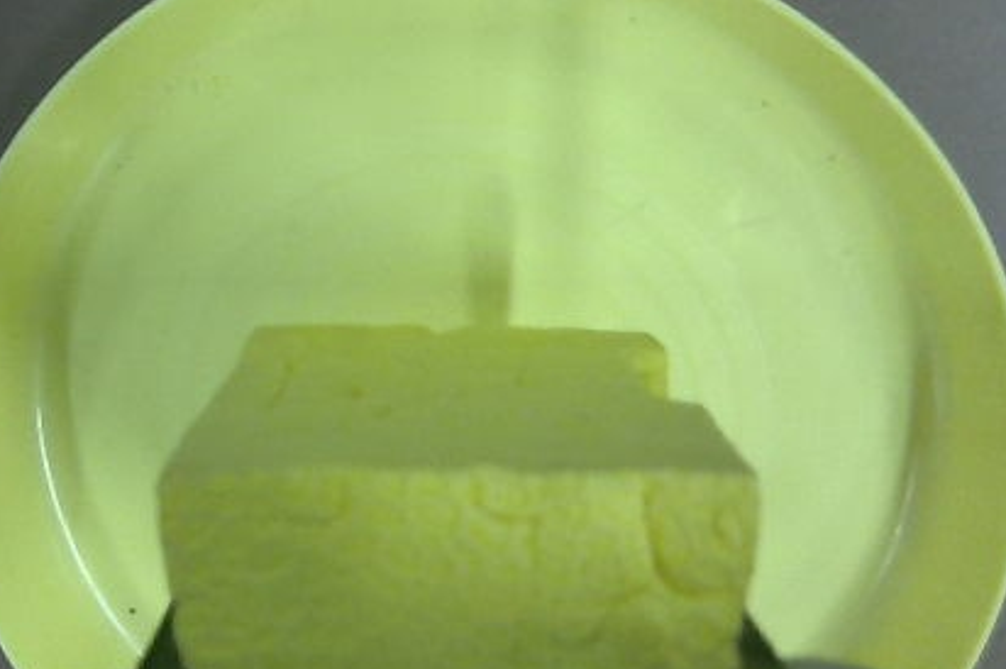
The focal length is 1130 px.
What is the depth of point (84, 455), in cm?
22.8
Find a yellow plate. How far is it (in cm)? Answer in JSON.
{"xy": [418, 118], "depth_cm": 20.7}
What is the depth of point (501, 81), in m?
0.204
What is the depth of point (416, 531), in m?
0.119
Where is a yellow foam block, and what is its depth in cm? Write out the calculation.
Location: (462, 548)
Endpoints: (167, 553), (750, 553)
Size in pixels = 750 - 167 = 583 px
Physical size ≈ 6.1 cm
Distance = focal length * physical size / size in pixels = 1130 * 6.1 / 583 = 11.8 cm
